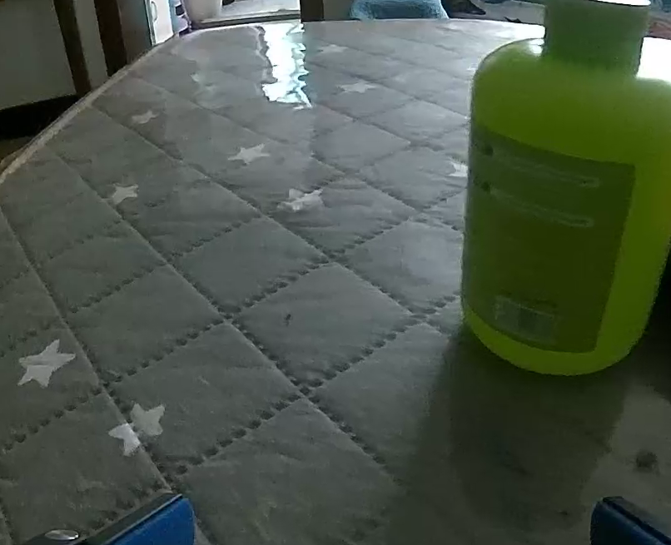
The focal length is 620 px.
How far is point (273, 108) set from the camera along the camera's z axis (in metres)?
0.398

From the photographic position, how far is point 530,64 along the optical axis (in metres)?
0.147

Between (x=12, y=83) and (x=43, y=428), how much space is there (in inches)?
96.85

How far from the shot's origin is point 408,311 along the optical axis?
220 millimetres

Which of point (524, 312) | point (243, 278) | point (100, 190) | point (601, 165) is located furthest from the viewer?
point (100, 190)

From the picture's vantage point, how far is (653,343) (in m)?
0.196

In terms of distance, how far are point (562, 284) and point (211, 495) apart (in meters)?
0.113

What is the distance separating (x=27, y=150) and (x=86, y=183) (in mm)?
101

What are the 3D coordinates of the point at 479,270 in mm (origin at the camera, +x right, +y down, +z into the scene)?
(43, -1, 181)

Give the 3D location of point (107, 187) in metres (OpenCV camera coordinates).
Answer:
(-0.127, -0.050, 0.330)

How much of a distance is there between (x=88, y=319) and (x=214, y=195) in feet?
0.323

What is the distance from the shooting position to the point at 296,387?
194 mm

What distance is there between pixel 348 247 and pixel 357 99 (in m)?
0.177

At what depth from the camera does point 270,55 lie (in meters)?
0.513

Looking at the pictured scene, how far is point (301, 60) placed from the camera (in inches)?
19.19

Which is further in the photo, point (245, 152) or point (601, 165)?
point (245, 152)

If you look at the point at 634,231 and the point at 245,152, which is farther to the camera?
the point at 245,152

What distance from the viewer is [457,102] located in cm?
38.7

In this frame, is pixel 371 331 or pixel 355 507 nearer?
pixel 355 507

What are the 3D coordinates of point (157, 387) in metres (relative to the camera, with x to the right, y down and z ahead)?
(-0.060, 0.037, 0.200)

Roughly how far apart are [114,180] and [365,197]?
0.148 meters

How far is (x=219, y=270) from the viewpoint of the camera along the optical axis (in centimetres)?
25.1

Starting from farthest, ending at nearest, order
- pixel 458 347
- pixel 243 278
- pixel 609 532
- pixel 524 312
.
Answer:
pixel 243 278, pixel 458 347, pixel 524 312, pixel 609 532
